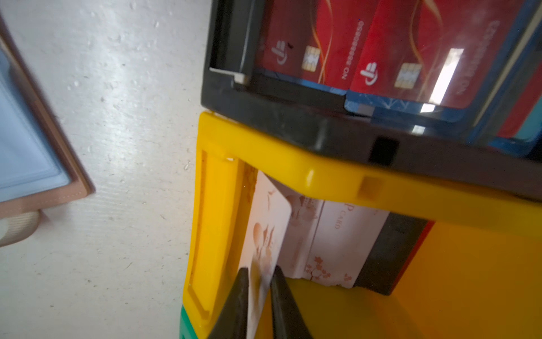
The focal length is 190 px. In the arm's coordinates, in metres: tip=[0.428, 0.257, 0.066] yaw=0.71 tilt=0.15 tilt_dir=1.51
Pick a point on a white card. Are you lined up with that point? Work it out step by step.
White card: pixel (264, 232)
Going straight down, the gripper lands at: (255, 213)
Error right in the picture: about 0.000 m
Error up in the picture: about 0.028 m (as if seen from straight overhead; perspective puts the point's pixel below the landing spot)
Picture right, in the arm's axes = (cos(yaw), sin(yaw)) = (cos(0.71), sin(0.71)) = (0.758, 0.652)
Picture up, in the arm's axes = (-sin(yaw), cos(yaw)) = (-0.652, 0.758)
Move = error right * picture right + error up * picture up = 0.000 * (0.758, 0.652) + 0.028 * (-0.652, 0.758) = (-0.018, 0.021) m
New position = tip + move = (0.428, 0.257) + (-0.018, 0.021) = (0.410, 0.278) m
Distance to move = sqrt((-0.018)^2 + 0.021^2) = 0.028 m
Lined up (within 0.02 m)? 0.028 >= 0.02, so no
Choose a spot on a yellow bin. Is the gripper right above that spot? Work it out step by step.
Yellow bin: pixel (293, 176)
Going straight down, the gripper lands at: (255, 213)
Error right in the picture: about 0.005 m
Error up in the picture: about 0.062 m
Picture right, in the arm's axes = (cos(yaw), sin(yaw)) = (cos(0.71), sin(0.71)) = (0.758, 0.652)
Picture up, in the arm's axes = (-sin(yaw), cos(yaw)) = (-0.652, 0.758)
Move = error right * picture right + error up * picture up = 0.005 * (0.758, 0.652) + 0.062 * (-0.652, 0.758) = (-0.037, 0.050) m
New position = tip + move = (0.428, 0.257) + (-0.037, 0.050) = (0.391, 0.307) m
Distance to move = sqrt((-0.037)^2 + 0.050^2) = 0.062 m
Lined up (within 0.02 m)? 0.062 >= 0.02, so no
